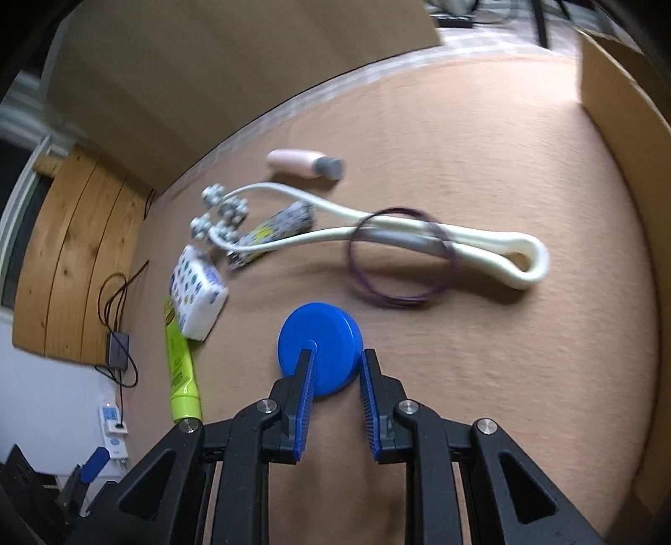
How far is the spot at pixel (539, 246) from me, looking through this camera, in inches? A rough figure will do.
3 inches
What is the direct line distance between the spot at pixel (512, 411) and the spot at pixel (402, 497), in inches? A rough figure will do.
3 inches
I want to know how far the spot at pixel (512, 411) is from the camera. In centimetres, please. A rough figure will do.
9 centimetres
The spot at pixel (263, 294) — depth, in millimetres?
181 millimetres
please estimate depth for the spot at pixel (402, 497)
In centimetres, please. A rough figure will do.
10 centimetres
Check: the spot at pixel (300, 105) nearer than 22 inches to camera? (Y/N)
Y
